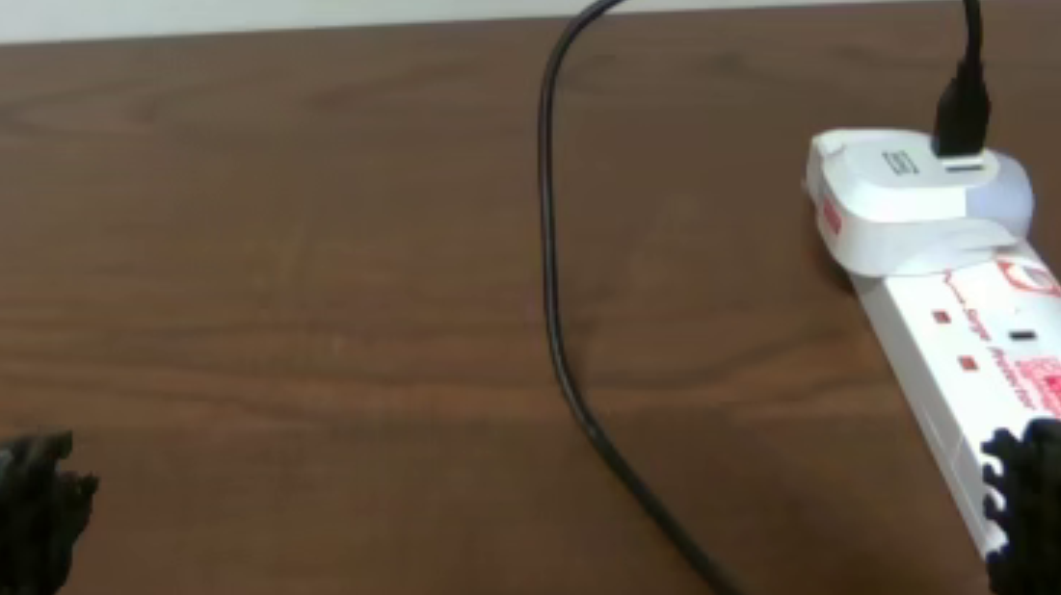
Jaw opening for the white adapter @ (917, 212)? 5.2 cm.
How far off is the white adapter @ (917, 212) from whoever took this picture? 32.7 cm.
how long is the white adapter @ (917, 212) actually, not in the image 7.4 cm.
